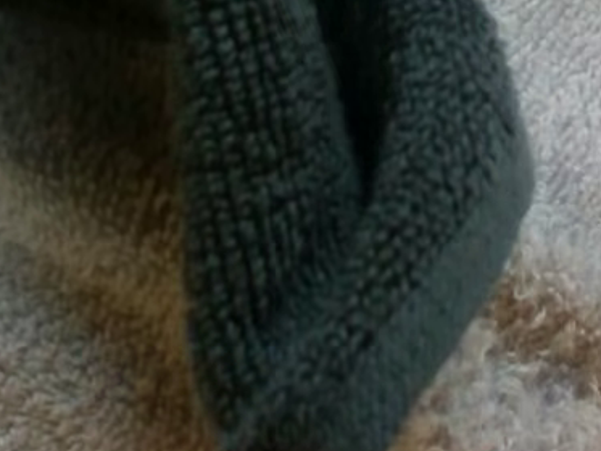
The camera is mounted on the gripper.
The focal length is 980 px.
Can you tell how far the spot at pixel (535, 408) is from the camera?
187 mm

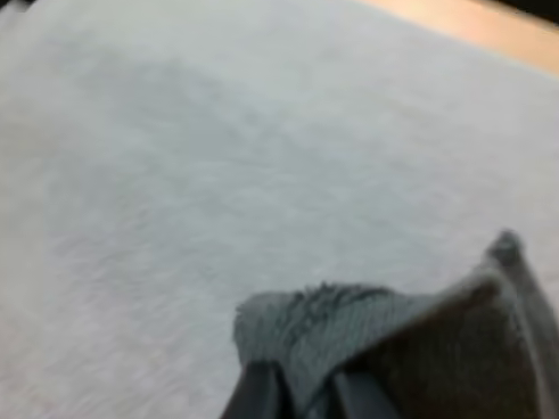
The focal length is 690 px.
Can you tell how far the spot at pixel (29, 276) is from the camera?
509 mm

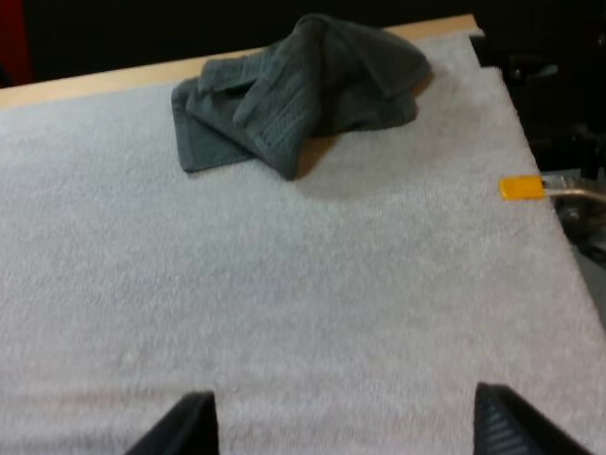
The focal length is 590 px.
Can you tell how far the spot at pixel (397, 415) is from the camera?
380 mm

